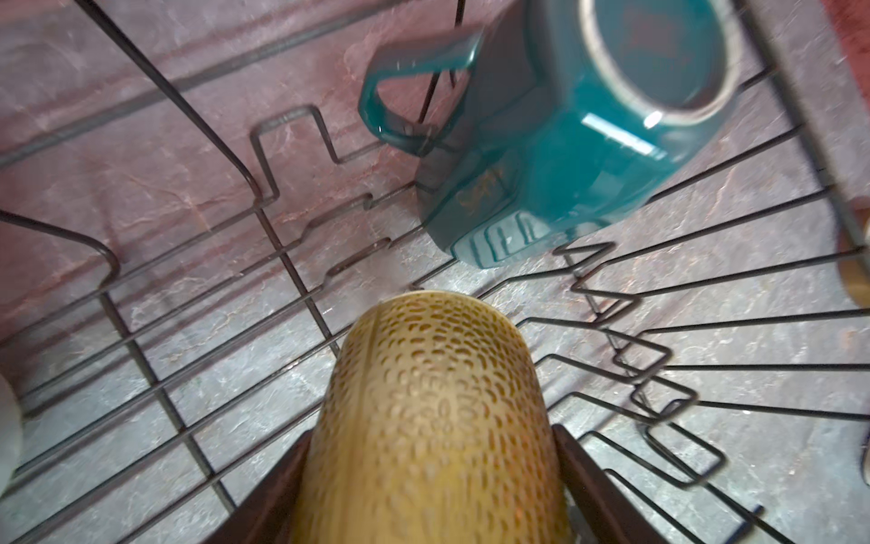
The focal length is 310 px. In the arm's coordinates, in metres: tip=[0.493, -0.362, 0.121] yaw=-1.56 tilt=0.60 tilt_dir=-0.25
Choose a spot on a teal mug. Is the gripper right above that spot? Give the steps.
Teal mug: pixel (596, 97)
Going straight down, the gripper lands at: (428, 447)
Error right in the picture ≈ 0.032 m
Error up in the picture ≈ 0.085 m
Picture right, in the arm's axes = (cos(yaw), sin(yaw)) = (cos(-1.56), sin(-1.56)) = (0.011, -1.000)
Picture up, in the arm's axes = (-sin(yaw), cos(yaw)) = (1.000, 0.011)
Move = error right × picture right + error up × picture up = 0.032 × (0.011, -1.000) + 0.085 × (1.000, 0.011) = (0.085, -0.031) m
New position = tip + move = (0.493, -0.362) + (0.085, -0.031) = (0.578, -0.393) m
Distance to move = √(0.085² + (-0.031)²) = 0.090 m
Lined up (within 0.02 m)? 0.090 ≥ 0.02, so no
